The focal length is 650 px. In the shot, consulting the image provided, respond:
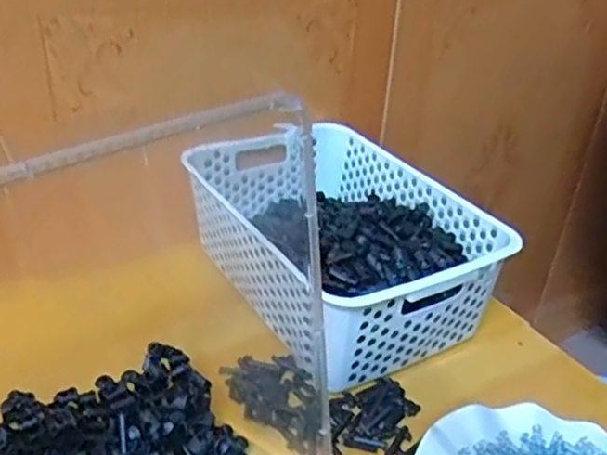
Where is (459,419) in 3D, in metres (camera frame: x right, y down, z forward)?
(0.122, 0.150, 0.508)

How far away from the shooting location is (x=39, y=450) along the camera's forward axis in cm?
42.5

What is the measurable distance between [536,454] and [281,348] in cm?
22.9

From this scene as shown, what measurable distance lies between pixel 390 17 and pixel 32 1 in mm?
394

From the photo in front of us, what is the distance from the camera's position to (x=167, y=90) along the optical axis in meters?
0.654

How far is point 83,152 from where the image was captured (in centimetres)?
26.2

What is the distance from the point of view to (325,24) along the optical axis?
0.699m

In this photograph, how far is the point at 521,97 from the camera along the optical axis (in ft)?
3.137

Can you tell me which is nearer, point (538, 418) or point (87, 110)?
point (538, 418)

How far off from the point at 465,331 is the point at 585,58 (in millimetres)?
496

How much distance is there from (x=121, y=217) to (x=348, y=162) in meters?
0.273

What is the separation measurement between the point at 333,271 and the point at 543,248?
0.871m

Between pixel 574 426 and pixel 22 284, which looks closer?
pixel 574 426

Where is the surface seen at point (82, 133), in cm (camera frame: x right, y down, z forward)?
(-21.3, -9.1, 62.7)

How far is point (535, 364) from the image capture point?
60.8 centimetres

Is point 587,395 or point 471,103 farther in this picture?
point 471,103

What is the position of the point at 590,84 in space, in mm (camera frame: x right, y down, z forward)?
(429, -213, 980)

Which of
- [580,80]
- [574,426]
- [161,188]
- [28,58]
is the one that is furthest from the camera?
[580,80]

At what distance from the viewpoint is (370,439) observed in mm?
515

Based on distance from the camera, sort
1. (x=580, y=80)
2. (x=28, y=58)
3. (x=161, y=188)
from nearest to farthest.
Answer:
(x=28, y=58), (x=161, y=188), (x=580, y=80)

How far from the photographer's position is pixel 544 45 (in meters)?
0.851

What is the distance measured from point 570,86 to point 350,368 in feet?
2.037

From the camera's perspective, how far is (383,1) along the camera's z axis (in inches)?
28.89
